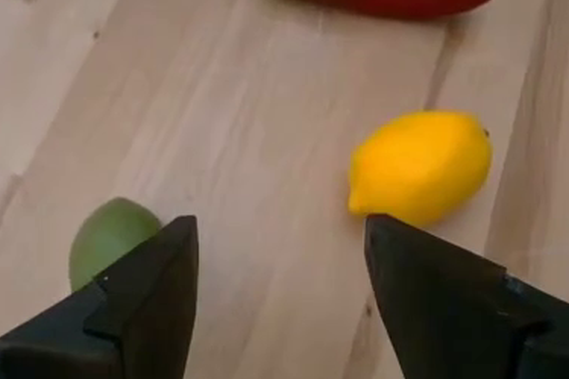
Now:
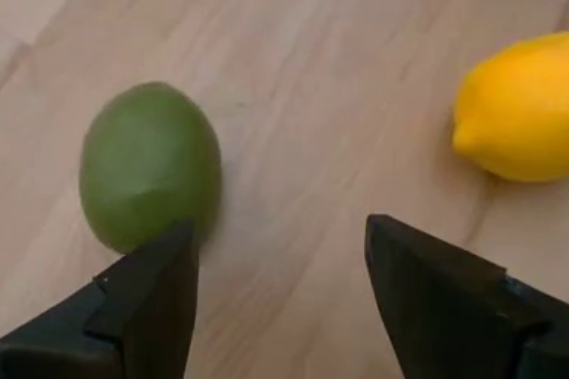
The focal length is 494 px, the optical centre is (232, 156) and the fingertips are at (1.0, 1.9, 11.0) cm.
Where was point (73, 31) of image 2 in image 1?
[52, 160]
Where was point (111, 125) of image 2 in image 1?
[90, 238]
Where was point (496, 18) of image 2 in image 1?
[381, 96]
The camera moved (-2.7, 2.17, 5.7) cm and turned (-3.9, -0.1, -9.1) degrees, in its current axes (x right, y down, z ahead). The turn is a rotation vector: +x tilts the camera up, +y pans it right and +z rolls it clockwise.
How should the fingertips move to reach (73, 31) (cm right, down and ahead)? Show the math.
Same point in image 1: (52, 160)
Lens distortion: small
Without the rotation = (52, 160) rotated by (3.9, 0.1, 9.1) degrees = (57, 98)
Disparity in y = 98 − 31 = 67 px
Pixels from centre = 98 − 156 = -58 px
Depth = (focal length × move down − pixels from centre × move ahead) ÷ disparity = (494 × 2.17 − (-58) × 5.7) ÷ 67 = (1071.98 − (-330.6)) ÷ 67 = 1402.58 ÷ 67 = 20.9 cm
Right of the camera = (x − centre x) × depth ÷ focal length = (73 − 232) × 20.9 ÷ 494 = -6.7 cm
Down from the camera = (y − centre y) × depth ÷ focal length = (31 − 156) × 20.9 ÷ 494 = -5.3 cm
From the fingertips = (right, down, depth) − fingertips = (-6.7, -5.3, 20.9) − (1.0, 1.9, 11.0) = (-7.7, -7.2, 9.9) cm
Between the fingers? no
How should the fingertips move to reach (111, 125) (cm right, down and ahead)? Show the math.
Same point in image 1: (90, 238)
Lens distortion: small
Without the rotation = (90, 238) rotated by (3.9, 0.1, 9.1) degrees = (84, 181)
Disparity in y = 181 − 125 = 56 px
Pixels from centre = 181 − 156 = 25 px
Depth = (focal length × move down − pixels from centre × move ahead) ÷ disparity = (494 × 2.17 − 25 × 5.7) ÷ 56 = (1071.98 − 142.5) ÷ 56 = 929.48 ÷ 56 = 16.6 cm
Right of the camera = (x − centre x) × depth ÷ focal length = (111 − 232) × 16.6 ÷ 494 = -4.1 cm
Down from the camera = (y − centre y) × depth ÷ focal length = (125 − 156) × 16.6 ÷ 494 = -1.0 cm
From the fingertips = (right, down, depth) − fingertips = (-4.1, -1.0, 16.6) − (1.0, 1.9, 11.0) = (-5.1, -2.9, 5.6) cm
Between the fingers? no
